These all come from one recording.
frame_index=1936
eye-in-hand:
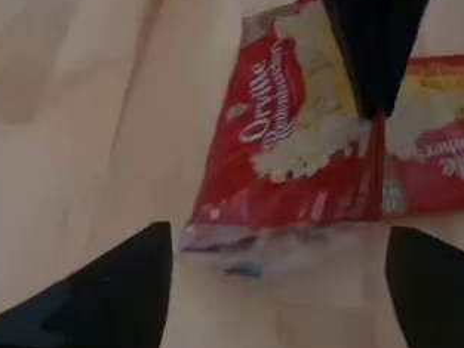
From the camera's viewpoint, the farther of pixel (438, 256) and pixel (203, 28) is pixel (203, 28).
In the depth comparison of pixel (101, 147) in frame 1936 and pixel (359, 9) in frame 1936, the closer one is pixel (359, 9) in frame 1936.
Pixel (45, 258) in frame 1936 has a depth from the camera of 10 inches.
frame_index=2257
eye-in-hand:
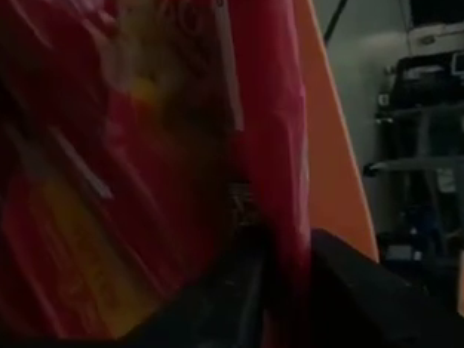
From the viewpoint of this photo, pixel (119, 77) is 5 inches away.
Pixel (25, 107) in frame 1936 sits 12 inches from the camera.
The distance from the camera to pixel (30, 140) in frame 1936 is 11 inches.
